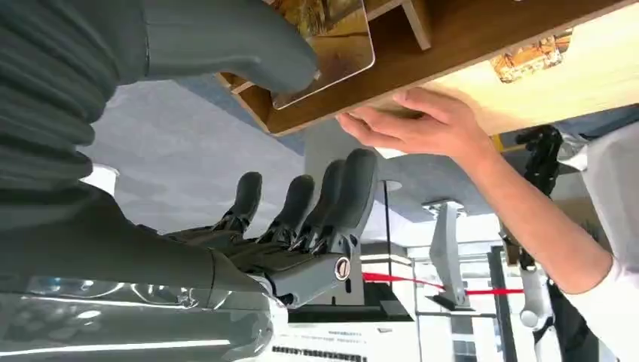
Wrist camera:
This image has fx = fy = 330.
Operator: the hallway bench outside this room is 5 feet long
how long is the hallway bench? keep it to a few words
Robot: 5 feet
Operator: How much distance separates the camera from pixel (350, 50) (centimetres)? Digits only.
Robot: 12.3
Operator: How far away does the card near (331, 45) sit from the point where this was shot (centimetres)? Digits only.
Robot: 12.7
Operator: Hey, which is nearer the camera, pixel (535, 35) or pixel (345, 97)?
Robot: pixel (535, 35)
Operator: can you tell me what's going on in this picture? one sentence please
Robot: an upside-down view of a dark robot hand by a brown wooden box with a picture card, while a person's hand touches the box's edge in a room with a grey floor.
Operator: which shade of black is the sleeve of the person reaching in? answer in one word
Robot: white
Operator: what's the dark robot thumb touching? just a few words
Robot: a flat card with a picture
